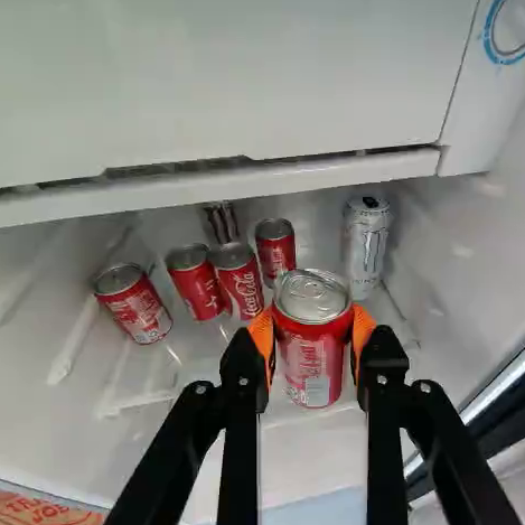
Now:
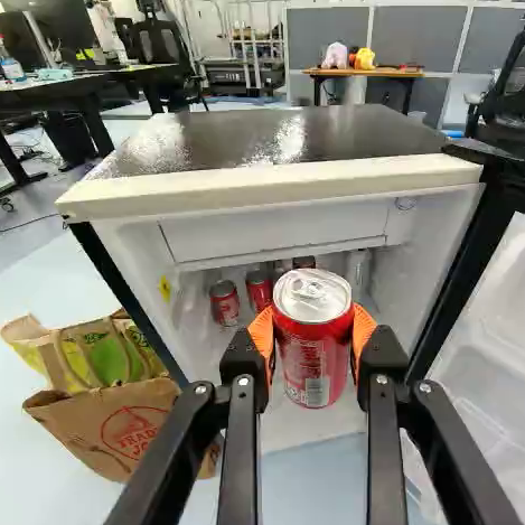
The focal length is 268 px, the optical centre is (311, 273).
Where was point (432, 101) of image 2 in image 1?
hidden
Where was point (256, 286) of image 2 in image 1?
[186, 273]
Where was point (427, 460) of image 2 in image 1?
on the gripper
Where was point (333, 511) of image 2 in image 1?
out of view
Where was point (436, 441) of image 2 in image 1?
on the gripper
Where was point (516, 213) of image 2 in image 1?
out of view
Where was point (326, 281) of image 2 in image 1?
moved
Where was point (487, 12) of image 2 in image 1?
out of view
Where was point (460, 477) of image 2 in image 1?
on the gripper
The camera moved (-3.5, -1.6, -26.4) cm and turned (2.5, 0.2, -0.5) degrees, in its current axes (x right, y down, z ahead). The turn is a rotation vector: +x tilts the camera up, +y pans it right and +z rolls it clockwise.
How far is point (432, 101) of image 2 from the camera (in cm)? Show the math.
Same point in image 1: hidden, so can't triangulate
Depth ≈ 274.0 cm
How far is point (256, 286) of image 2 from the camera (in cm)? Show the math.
Same point in image 1: (186, 273)
Lens distortion: small
With the camera's turn undone = (186, 273) rotated by (-2.5, -0.2, 0.5) degrees = (185, 284)
Parallax in x = 185 - 256 = -71 px
Pixels from centre = 185 - 311 = -126 px
Depth = (focal length × move right - pixels from centre × move ahead) / parallax = (268 × (-3.5) - (-126) × (-26.4)) / (-71) = (-938 - 3326.4) / (-71) = -4264.4 / (-71) = 60.1 cm
